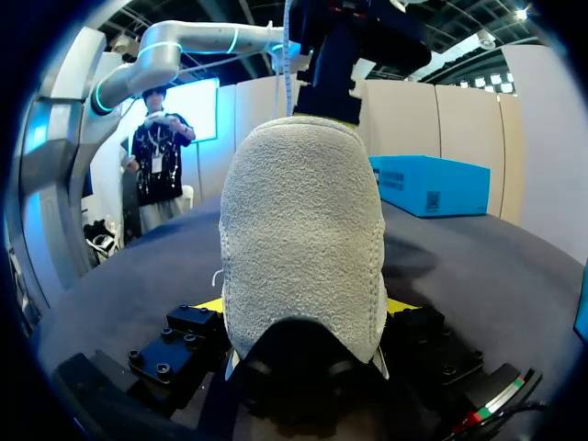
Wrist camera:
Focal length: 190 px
<question>Identify the one closer to the camera: the spot at (234,327) or the spot at (432,197). Tell me briefly.</question>
<answer>Should be the spot at (234,327).</answer>
<question>Could you tell me how far apart the spot at (227,122) and the spot at (448,257) really are in cm? Tell me briefly.</question>
<answer>Around 208.1 cm.</answer>
<question>Compute the depth of the spot at (227,122) in camera coordinates. (Unit: cm) Answer in a sentence.</question>
<answer>It's 165.8 cm away.</answer>
<question>Where along the depth axis is the spot at (323,278), counting from the camera in cm? Answer in a sentence.</question>
<answer>That's 7.5 cm.</answer>
<question>Is the spot at (270,177) more in the foreground than the spot at (448,257)?</question>
<answer>Yes</answer>
